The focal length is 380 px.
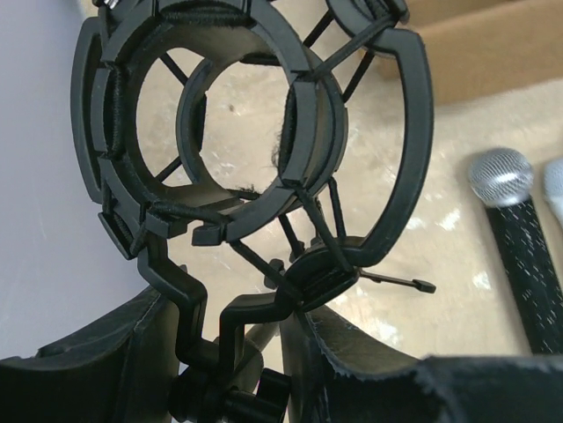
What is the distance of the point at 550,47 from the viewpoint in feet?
0.903

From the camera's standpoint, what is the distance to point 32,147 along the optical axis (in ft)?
1.158

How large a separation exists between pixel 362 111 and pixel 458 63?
132 millimetres

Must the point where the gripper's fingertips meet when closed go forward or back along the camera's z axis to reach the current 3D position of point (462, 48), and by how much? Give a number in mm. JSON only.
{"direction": "forward", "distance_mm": 129}

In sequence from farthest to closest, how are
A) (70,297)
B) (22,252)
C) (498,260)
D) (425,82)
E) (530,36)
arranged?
(498,260), (70,297), (22,252), (530,36), (425,82)

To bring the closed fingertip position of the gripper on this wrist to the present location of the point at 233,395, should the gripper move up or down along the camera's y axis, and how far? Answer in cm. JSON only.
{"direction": "down", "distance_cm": 2.6}

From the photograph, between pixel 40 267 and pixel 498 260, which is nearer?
pixel 40 267

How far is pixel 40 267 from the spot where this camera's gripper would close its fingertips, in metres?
0.268

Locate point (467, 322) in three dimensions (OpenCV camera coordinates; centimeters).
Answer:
(19.5, 11.7, 41.2)

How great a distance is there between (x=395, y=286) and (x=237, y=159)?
22.4cm

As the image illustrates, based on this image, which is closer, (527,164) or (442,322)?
(527,164)

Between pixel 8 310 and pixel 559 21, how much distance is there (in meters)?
0.449

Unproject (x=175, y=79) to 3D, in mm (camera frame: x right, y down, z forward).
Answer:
(-124, -154, 436)

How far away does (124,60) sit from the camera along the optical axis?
0.314 ft

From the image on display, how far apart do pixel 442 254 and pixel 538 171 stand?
0.120 meters

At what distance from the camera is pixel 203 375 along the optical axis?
0.350ft

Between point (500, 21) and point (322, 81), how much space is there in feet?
0.788

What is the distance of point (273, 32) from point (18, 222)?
0.328m

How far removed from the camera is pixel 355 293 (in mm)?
427

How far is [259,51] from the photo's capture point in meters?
0.106

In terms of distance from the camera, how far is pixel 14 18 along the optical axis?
373mm

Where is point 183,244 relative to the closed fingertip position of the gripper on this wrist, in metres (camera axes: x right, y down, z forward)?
(-0.101, 0.015, 0.306)

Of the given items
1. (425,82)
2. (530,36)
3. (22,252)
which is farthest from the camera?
(22,252)

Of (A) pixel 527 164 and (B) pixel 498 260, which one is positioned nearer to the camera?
(A) pixel 527 164

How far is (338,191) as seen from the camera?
41.8cm

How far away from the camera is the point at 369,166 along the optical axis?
0.412m

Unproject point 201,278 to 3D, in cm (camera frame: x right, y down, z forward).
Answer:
(-9.7, 8.1, 45.2)
